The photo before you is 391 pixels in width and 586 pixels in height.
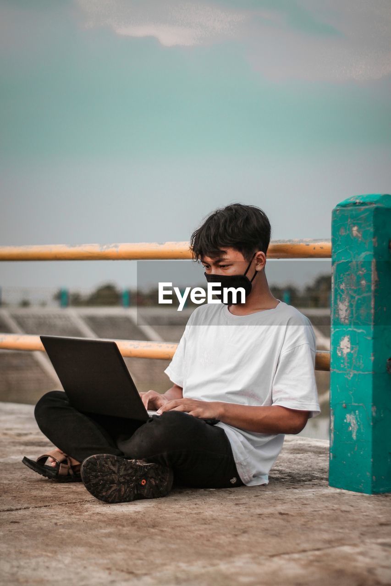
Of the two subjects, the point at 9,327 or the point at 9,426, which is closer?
the point at 9,426

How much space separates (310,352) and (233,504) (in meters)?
0.46

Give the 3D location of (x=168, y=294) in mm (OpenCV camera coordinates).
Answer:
(-90, 5, 2408)

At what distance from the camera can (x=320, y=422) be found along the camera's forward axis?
11.0 meters

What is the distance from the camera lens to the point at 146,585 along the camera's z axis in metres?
1.19

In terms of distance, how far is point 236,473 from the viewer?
1977mm

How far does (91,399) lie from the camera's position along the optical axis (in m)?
2.02

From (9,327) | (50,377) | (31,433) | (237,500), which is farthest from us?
(9,327)

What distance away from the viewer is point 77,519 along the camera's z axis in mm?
1649

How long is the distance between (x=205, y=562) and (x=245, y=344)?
0.84m

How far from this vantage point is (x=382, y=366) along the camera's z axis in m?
1.88

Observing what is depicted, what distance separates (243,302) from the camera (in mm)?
2143

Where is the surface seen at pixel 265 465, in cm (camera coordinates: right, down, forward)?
(20, 49, 204)

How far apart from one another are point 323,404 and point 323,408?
0.65 metres

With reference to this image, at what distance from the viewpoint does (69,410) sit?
6.86 ft

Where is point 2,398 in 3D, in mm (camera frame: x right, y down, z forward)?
(-3344, 1835, 12531)

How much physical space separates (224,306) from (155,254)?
0.42m

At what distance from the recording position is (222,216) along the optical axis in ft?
6.98

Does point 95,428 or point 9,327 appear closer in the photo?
point 95,428

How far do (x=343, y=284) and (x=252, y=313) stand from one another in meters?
0.31

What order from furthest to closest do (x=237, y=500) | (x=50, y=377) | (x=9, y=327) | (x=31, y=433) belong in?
(x=9, y=327) → (x=50, y=377) → (x=31, y=433) → (x=237, y=500)

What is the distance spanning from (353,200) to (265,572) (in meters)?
1.03

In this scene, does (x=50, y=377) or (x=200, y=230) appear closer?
(x=200, y=230)
